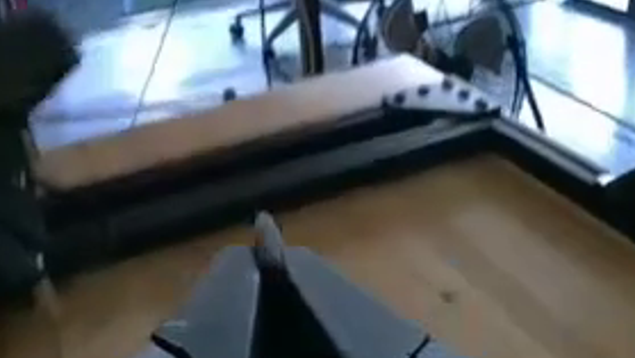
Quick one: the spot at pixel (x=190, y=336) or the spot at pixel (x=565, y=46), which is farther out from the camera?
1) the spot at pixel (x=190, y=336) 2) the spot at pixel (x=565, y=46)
2
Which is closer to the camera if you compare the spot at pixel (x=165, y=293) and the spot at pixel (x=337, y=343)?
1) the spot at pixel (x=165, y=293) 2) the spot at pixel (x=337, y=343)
2
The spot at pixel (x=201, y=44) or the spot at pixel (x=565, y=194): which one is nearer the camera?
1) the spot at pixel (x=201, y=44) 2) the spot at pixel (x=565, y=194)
2
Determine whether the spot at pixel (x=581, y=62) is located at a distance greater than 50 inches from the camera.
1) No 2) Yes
2
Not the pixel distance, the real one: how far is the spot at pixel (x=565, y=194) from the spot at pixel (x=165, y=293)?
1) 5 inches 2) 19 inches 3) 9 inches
3
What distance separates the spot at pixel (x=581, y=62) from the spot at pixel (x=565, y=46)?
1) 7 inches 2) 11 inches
1
